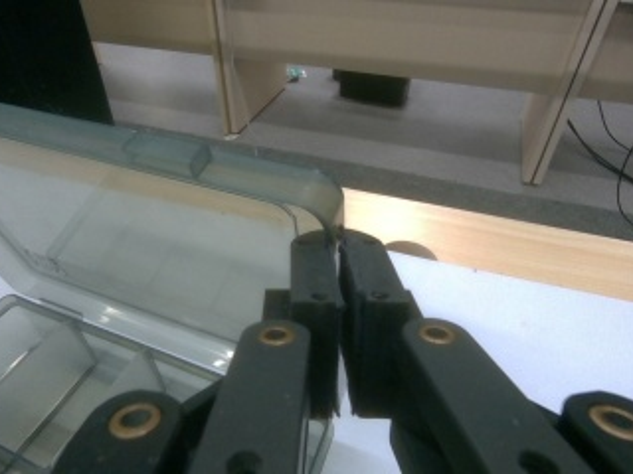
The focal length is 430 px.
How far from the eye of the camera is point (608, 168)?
1.596 meters

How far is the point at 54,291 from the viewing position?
235 millimetres

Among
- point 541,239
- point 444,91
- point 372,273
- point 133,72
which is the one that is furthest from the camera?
point 133,72

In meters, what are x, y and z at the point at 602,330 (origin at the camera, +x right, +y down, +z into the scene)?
(0.174, 0.057, 0.271)

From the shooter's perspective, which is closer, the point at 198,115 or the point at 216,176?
the point at 216,176

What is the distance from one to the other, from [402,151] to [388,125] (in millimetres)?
214

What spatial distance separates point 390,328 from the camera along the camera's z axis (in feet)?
0.249

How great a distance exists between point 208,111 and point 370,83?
2.500 feet

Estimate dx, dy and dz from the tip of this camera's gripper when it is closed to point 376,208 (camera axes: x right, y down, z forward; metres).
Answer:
(0.051, -0.033, 0.283)

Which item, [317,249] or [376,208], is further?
[376,208]

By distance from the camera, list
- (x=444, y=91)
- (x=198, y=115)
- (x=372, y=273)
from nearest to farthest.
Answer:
1. (x=372, y=273)
2. (x=198, y=115)
3. (x=444, y=91)

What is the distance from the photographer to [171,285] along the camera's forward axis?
186mm

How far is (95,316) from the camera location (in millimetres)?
224

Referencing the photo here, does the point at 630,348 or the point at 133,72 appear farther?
the point at 133,72

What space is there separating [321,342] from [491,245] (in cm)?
31.8

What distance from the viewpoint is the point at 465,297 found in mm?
291

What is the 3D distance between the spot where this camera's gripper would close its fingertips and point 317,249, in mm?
17

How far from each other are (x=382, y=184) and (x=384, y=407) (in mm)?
1478

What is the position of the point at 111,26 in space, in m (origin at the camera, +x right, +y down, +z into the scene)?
(-0.800, -0.823, 1.630)

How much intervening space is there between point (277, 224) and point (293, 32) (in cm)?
154.2

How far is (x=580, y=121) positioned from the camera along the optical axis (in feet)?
6.060

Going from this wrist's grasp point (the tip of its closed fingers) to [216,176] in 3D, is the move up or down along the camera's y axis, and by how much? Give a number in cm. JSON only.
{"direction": "up", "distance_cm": 2.1}

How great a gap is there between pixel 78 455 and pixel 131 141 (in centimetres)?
8.3

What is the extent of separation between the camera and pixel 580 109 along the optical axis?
6.331 ft

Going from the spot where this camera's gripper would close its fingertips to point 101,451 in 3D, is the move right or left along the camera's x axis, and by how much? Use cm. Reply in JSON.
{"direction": "left", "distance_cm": 2.8}

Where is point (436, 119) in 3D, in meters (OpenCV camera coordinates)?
(0.520, -0.515, 1.908)

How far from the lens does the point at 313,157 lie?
5.449 ft
